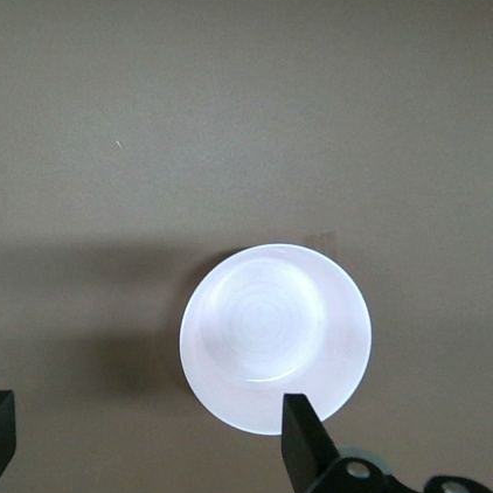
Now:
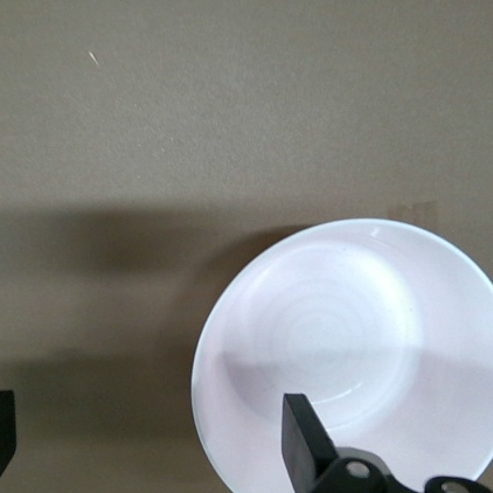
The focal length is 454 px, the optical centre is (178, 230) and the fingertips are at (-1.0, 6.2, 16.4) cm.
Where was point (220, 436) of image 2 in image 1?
[203, 385]
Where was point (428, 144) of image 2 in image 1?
[329, 195]
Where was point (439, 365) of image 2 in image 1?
[335, 335]
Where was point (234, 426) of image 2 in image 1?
[208, 375]
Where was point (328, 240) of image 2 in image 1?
[265, 256]
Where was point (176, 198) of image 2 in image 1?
[170, 230]
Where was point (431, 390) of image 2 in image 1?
[330, 350]
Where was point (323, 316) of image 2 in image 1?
[264, 305]
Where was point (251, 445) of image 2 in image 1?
[224, 391]
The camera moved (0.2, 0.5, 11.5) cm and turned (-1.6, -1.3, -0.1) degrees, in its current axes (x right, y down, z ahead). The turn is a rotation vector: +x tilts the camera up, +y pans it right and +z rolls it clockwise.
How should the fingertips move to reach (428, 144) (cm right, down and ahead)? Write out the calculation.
In image 1: (329, 195)
Lens distortion: small
With the camera's turn undone = (329, 195) rotated by (1.6, 1.3, 0.1) degrees = (341, 182)
Shift in x = 341 - 428 = -87 px
Pixels from centre = 341 - 178 = 163 px
Depth = (focal length × move right - pixels from centre × move ahead) / shift = (454 × 0.2 - 163 × 11.5) / (-87) = (90.8 - 1874.5) / (-87) = -1783.7 / (-87) = 20.5 cm
Right of the camera = (x - centre x) × depth / focal length = (428 - 178) × 20.5 / 454 = 11.3 cm
Down from the camera = (y - centre y) × depth / focal length = (144 - 230) × 20.5 / 454 = -3.9 cm
Offset = (right, down, depth) - fingertips = (11.3, -3.9, 20.5) - (-1.0, 6.2, 16.4) = (12.3, -10.1, 4.1) cm
If I closed now, would that point be between the fingertips? no
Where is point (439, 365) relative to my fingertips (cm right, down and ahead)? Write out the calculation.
In image 1: (335, 335)
Lens distortion: small
With the camera's turn undone = (335, 335) rotated by (1.6, 1.3, 0.1) degrees = (345, 323)
Shift in x = 345 - 439 = -94 px
Pixels from centre = 345 - 178 = 167 px
Depth = (focal length × move right - pixels from centre × move ahead) / shift = (454 × 0.2 - 167 × 11.5) / (-94) = (90.8 - 1920.5) / (-94) = -1829.7 / (-94) = 19.5 cm
Right of the camera = (x - centre x) × depth / focal length = (439 - 178) × 19.5 / 454 = 11.2 cm
Down from the camera = (y - centre y) × depth / focal length = (365 - 230) × 19.5 / 454 = 5.8 cm
Offset = (right, down, depth) - fingertips = (11.2, 5.8, 19.5) - (-1.0, 6.2, 16.4) = (12.2, -0.4, 3.1) cm
If I closed now, would that point be between the fingertips? no
